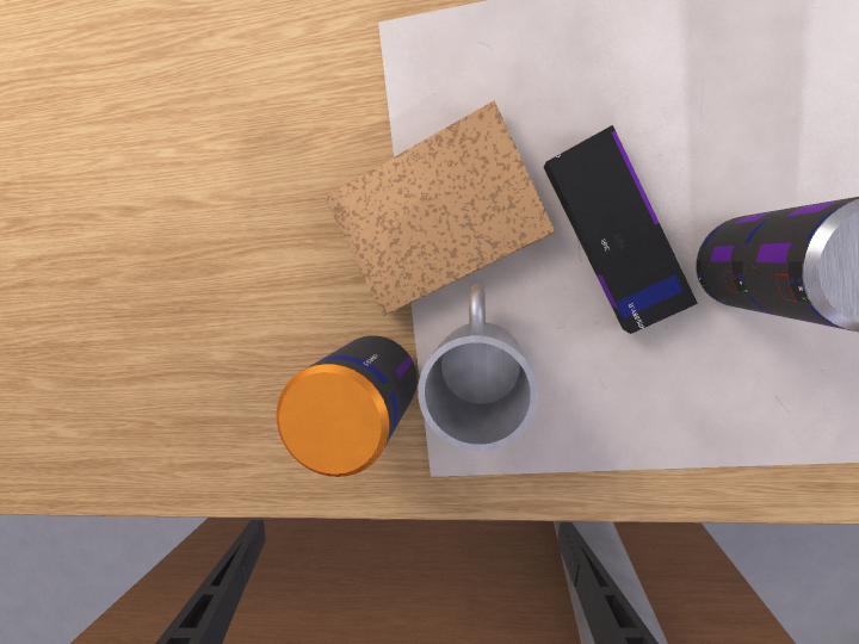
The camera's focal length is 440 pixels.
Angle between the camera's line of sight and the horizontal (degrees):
78°
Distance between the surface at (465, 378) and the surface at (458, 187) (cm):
15.0 centimeters
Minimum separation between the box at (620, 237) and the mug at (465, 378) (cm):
7.5 centimeters
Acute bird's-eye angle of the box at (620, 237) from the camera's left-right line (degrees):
62°
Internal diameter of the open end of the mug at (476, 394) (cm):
6.8 centimeters
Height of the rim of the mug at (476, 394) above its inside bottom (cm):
7.4 centimeters
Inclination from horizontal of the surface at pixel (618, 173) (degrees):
0°
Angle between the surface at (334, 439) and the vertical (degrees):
90°
